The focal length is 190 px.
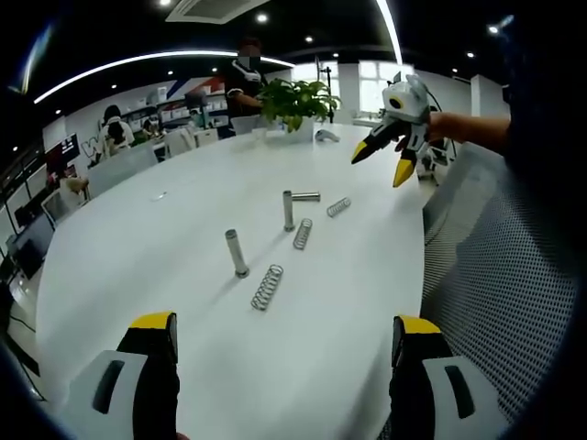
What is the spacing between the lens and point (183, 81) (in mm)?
3256

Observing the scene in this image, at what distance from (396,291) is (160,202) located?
0.512 metres

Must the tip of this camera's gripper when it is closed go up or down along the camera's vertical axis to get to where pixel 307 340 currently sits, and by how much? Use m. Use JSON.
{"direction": "down", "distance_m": 0.038}

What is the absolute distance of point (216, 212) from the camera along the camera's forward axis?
337 mm

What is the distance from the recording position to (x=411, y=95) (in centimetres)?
20.7

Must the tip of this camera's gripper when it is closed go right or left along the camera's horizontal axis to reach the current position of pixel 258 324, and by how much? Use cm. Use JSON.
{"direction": "left", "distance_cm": 3.3}

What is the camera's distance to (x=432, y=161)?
2.604m

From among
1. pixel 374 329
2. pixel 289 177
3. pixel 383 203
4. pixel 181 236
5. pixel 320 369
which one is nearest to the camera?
pixel 320 369

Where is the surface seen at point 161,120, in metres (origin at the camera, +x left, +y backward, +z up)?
(3.000, -3.296, 2.506)

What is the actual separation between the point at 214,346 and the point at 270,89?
2.924ft

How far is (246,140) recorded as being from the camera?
1014mm

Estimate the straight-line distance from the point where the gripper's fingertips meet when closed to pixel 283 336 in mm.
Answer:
51

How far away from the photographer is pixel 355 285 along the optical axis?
0.629 feet

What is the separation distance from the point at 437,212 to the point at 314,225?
0.226 metres

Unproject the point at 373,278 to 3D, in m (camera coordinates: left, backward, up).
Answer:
(-0.093, -0.197, -0.057)

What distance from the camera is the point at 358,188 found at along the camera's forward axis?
1.284 ft

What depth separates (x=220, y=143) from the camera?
1.042 meters

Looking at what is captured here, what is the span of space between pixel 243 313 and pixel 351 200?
27.3 cm

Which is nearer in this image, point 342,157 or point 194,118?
point 342,157

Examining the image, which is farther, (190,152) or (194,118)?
(194,118)

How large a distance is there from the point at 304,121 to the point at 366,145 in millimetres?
563

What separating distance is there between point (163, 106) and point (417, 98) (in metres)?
5.131

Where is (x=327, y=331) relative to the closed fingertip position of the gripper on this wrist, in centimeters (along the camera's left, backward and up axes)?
(-3.0, -3.6, -3.3)

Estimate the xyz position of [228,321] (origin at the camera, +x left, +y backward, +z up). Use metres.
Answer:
(0.058, -0.163, -0.089)

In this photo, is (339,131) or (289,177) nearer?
(289,177)

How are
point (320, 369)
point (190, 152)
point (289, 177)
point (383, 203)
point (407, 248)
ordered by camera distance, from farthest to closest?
point (190, 152) → point (289, 177) → point (383, 203) → point (407, 248) → point (320, 369)

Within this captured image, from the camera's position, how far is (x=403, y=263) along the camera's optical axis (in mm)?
210
